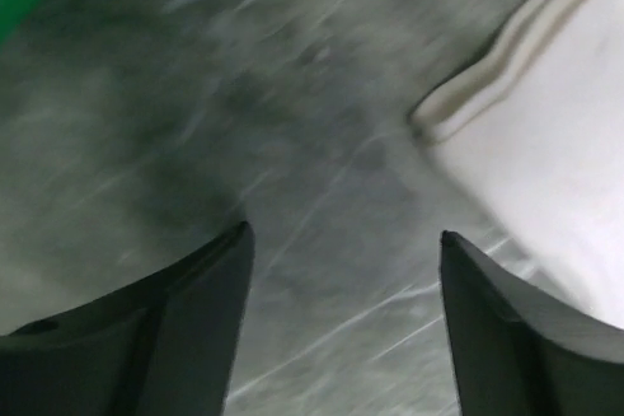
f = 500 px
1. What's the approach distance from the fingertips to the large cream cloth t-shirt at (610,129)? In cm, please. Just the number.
5.3
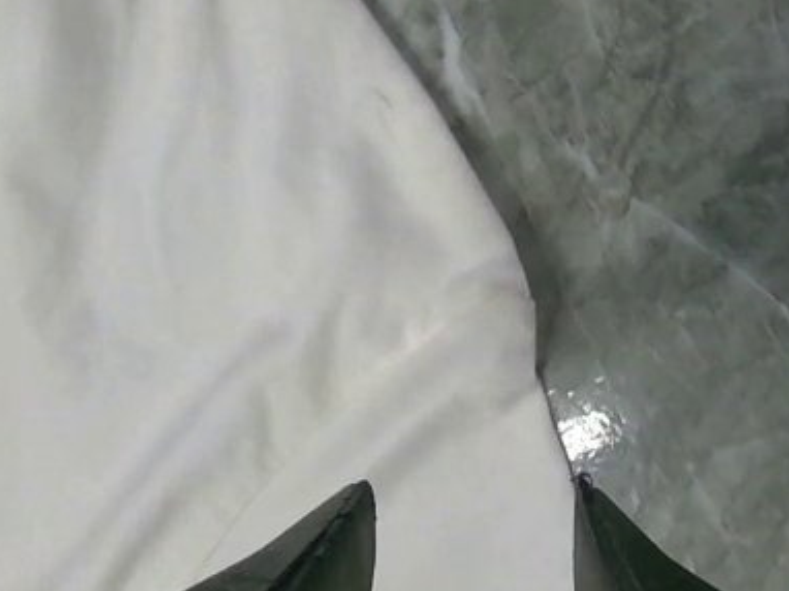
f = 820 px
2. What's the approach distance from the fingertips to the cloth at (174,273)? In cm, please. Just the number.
7.5
